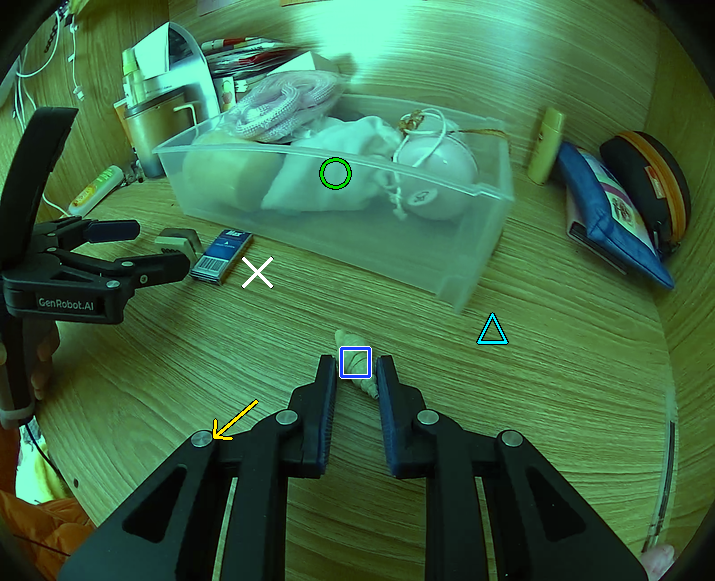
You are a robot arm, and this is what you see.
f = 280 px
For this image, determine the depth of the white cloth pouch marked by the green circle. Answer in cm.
12.0

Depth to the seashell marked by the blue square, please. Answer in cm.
12.2

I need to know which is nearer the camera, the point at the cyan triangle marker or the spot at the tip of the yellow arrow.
spot at the tip of the yellow arrow

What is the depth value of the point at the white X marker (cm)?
17.1

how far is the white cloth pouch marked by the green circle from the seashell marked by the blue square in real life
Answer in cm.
8.8

